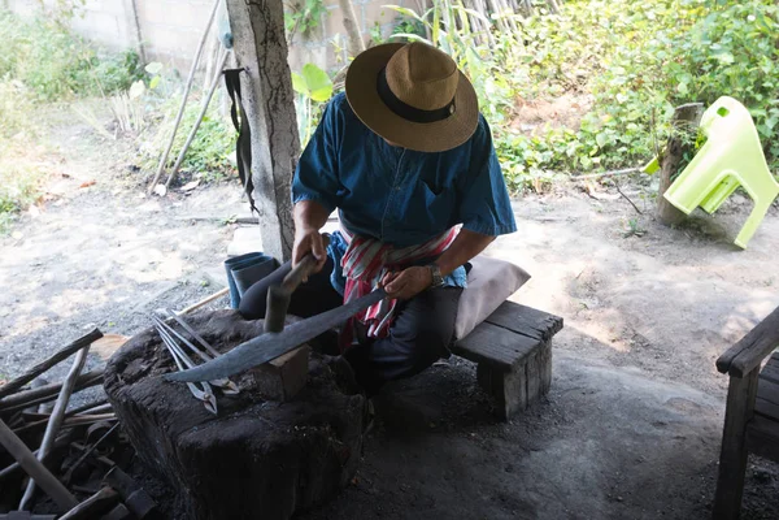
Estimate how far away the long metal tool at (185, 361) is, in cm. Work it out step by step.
Opposite edges: (154, 321), (217, 408)
Physical size across the view ~ 32.8 cm
Size in the image = sqrt((217 - 154)**2 + (408 - 321)**2) = 107 px
Focal length ~ 650 px
Depth = focal length * physical size / size in the image = 650 * 32.8 / 107 = 199.3 cm
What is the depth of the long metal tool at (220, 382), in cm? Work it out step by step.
Opposite edges: (162, 309), (226, 395)
Physical size across the view ~ 35.6 cm
Size in the image = sqrt((226 - 162)**2 + (395 - 309)**2) = 107 px
Depth = focal length * physical size / size in the image = 650 * 35.6 / 107 = 216.3 cm
